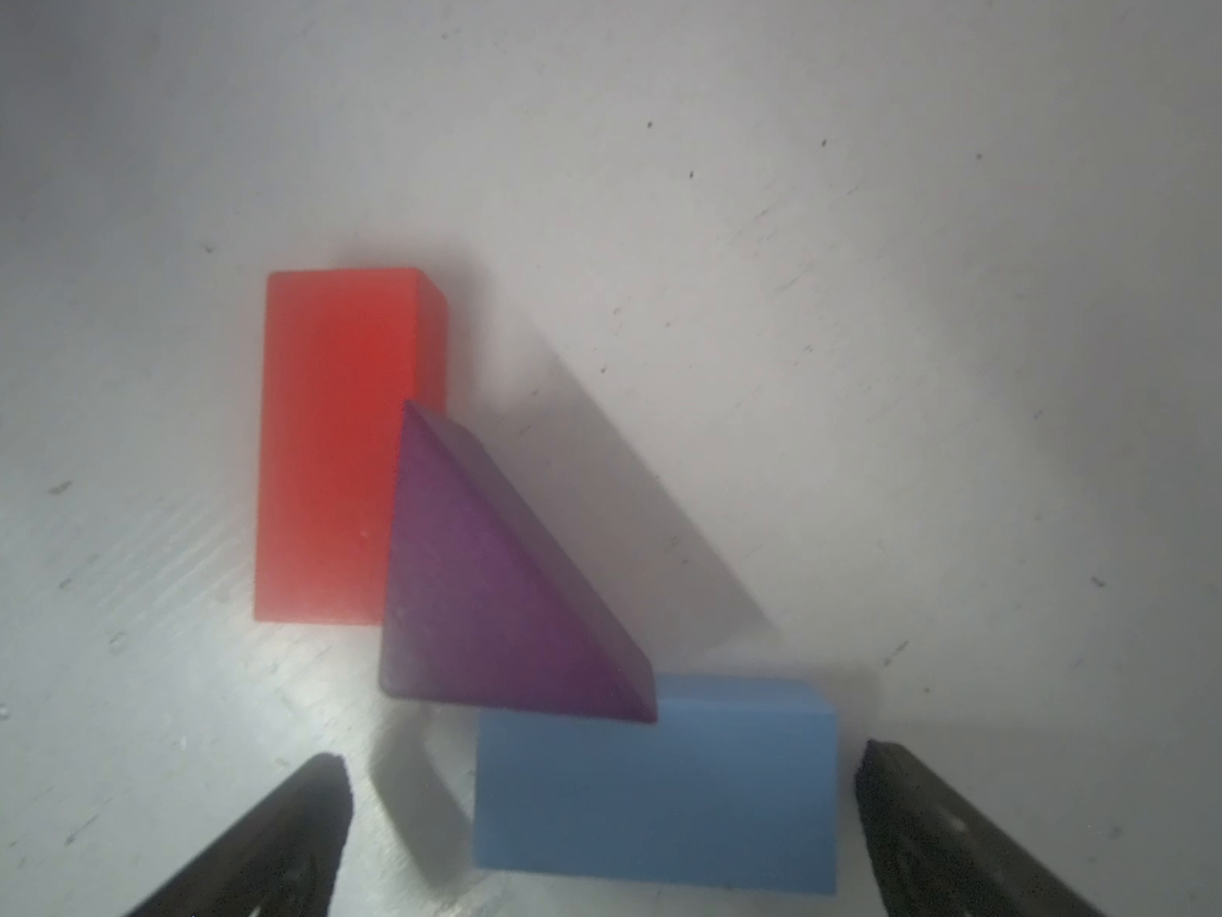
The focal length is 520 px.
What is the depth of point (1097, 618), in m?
0.092
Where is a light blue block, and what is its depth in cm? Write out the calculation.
Location: (693, 799)
Edge pixels: (478, 771), (836, 788)
Apparent span = sqrt((836 - 478)^2 + (788 - 771)^2) = 358 px
Physical span: about 5.6 cm
Depth = focal length * physical span / apparent span = 520 * 5.6 / 358 = 8.1 cm
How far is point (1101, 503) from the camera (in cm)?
9.3
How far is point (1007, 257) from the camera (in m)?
0.096
